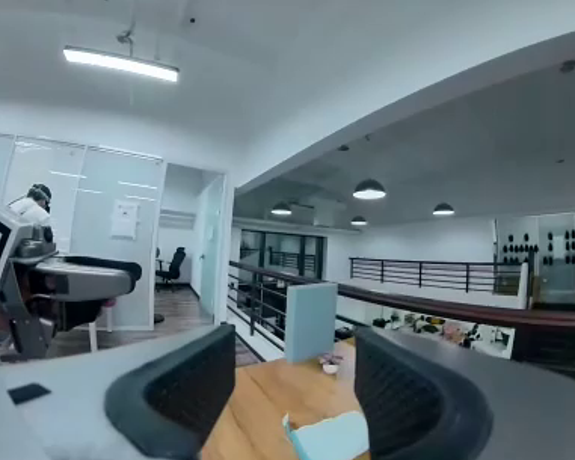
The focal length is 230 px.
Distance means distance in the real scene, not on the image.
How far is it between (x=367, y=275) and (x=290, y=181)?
4386 millimetres

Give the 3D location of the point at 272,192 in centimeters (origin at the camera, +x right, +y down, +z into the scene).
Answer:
(-43.6, -106.9, 640.7)

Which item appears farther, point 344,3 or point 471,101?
point 471,101

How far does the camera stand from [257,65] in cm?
264.6

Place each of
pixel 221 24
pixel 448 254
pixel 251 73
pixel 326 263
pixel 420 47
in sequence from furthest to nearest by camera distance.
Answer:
pixel 326 263, pixel 448 254, pixel 251 73, pixel 221 24, pixel 420 47

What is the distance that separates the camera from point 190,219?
19.333 ft

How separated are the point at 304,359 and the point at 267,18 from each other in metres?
3.080

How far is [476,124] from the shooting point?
298.5 cm

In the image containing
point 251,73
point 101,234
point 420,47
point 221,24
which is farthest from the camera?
point 251,73

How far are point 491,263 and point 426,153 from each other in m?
3.503

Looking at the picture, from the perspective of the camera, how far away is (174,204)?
543.6 centimetres

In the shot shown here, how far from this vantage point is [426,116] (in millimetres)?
3129

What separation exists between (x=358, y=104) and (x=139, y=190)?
2881 mm

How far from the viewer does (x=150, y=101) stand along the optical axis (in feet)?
9.166

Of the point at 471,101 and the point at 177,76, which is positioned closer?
the point at 177,76

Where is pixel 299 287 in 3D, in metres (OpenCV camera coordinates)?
(0.048, 0.233, 0.909)

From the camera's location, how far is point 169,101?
116.16 inches

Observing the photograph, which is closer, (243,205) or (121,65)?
(121,65)

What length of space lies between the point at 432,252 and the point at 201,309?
642.2 cm

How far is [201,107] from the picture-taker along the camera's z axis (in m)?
3.214

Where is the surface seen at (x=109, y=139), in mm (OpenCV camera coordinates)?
(-2432, -1183, 2519)

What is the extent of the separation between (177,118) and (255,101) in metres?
1.229

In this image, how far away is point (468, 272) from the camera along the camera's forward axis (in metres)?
5.289
